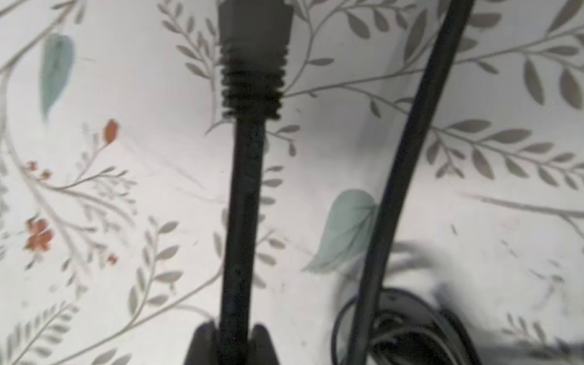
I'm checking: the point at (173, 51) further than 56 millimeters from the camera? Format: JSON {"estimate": true}
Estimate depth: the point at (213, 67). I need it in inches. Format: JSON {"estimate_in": 5.3}
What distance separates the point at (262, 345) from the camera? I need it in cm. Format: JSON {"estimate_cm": 9.1}
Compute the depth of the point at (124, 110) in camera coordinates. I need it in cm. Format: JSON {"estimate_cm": 14.2}
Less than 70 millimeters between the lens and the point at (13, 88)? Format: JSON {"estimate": false}
